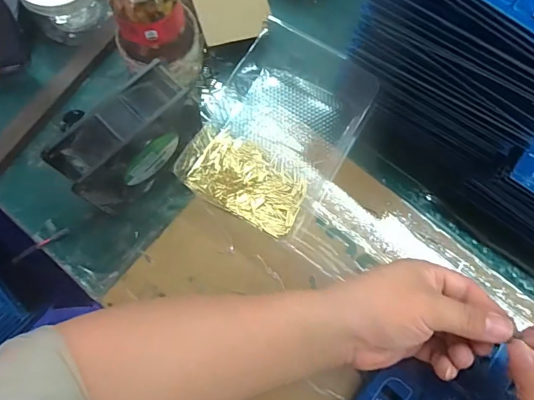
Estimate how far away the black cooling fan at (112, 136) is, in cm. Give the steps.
Opposite edges: (72, 190), (189, 90)
Real size ≈ 13.4 cm
Apparent size = √((189 − 72)² + (190 − 90)²) = 154 px
Focal length ≈ 420 px
Distance = focal length × real size / apparent size = 420 × 13.4 / 154 = 36.5 cm
